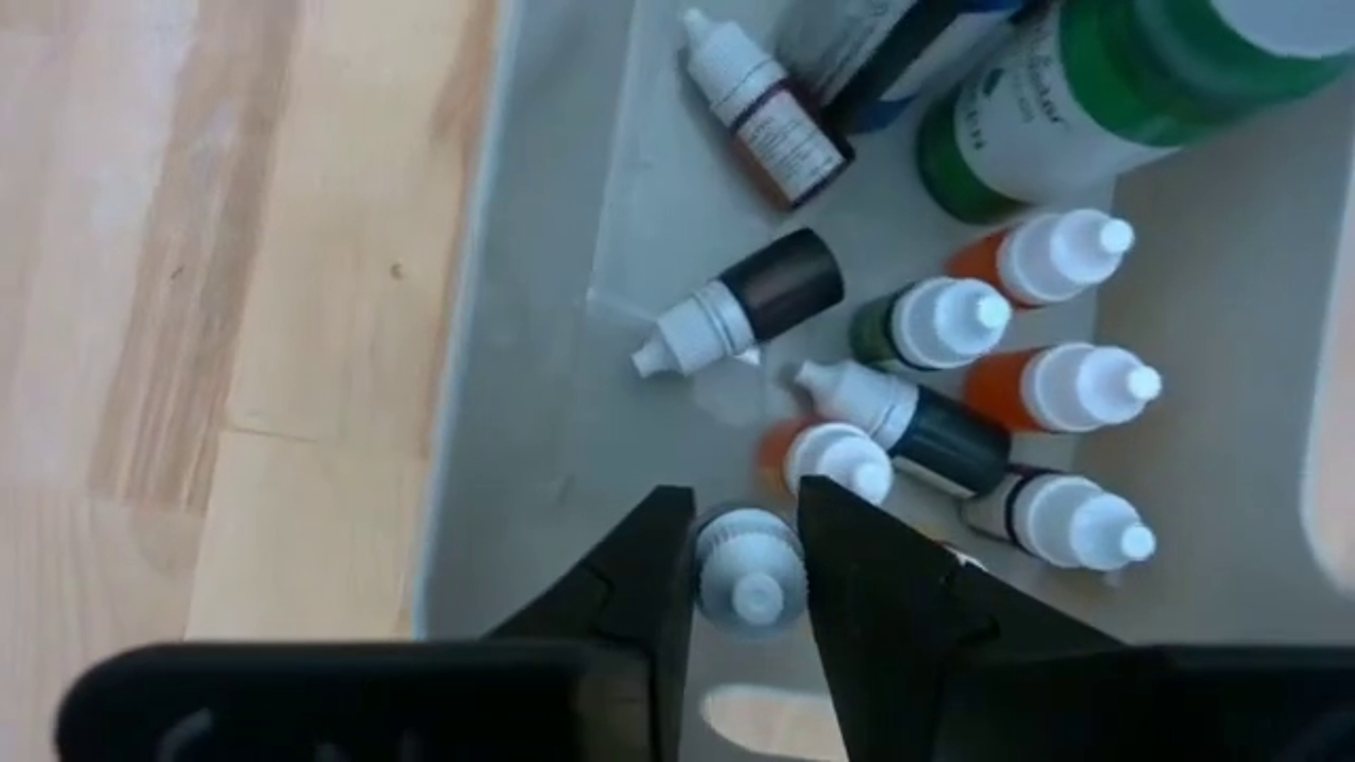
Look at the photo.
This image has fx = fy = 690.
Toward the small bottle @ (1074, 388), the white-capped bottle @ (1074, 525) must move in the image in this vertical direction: up.
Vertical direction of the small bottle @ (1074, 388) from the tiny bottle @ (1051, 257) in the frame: down
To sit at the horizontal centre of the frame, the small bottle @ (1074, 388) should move left.
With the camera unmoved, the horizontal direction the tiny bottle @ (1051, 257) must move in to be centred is left.
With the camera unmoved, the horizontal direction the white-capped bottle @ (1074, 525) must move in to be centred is left.
